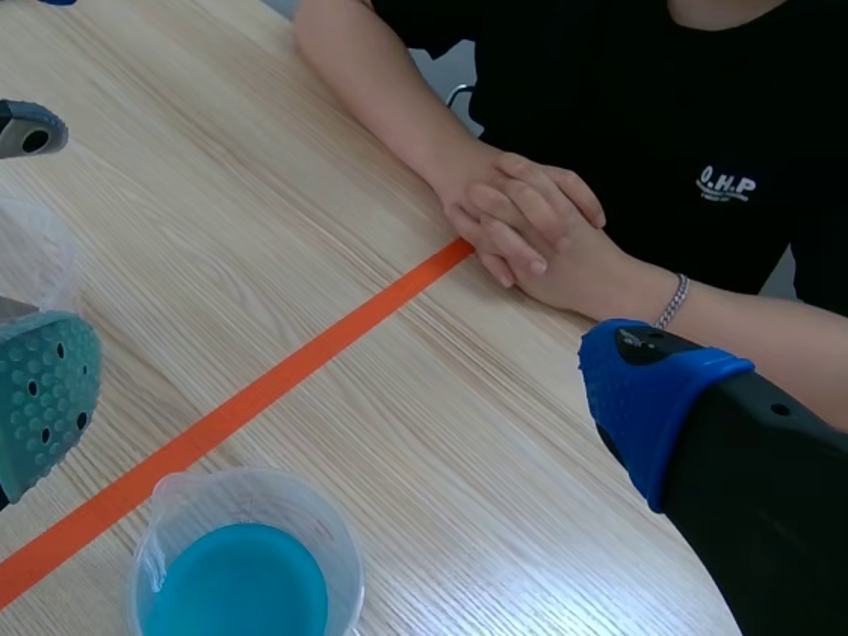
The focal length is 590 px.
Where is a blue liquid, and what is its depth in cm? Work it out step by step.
Position in the image: (236, 620)
Opposite edges: (153, 606), (327, 606)
Span in the image = 327 - 153 = 174 px
Real span ~ 8.2 cm
Depth = focal length * real span / span in the image = 590 * 8.2 / 174 = 27.8 cm
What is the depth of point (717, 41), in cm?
46.8
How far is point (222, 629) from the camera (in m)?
0.285
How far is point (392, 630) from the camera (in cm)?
31.8
